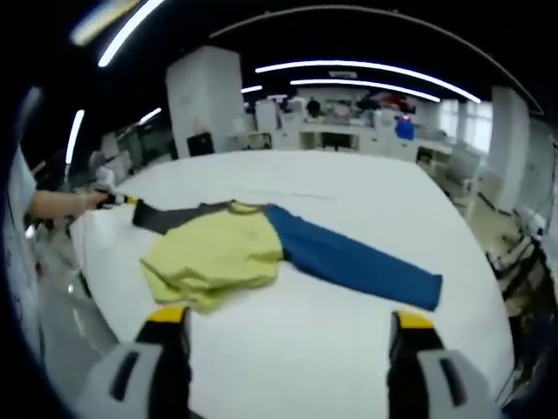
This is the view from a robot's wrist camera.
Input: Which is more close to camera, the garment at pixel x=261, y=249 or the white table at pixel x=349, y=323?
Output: the white table
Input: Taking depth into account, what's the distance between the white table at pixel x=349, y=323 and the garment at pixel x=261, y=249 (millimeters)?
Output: 204 millimeters
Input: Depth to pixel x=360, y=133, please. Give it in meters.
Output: 1.945 meters
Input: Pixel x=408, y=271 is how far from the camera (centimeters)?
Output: 28.0 centimeters
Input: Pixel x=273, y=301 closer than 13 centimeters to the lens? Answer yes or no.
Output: no
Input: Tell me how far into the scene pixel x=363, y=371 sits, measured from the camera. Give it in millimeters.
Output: 162 millimeters
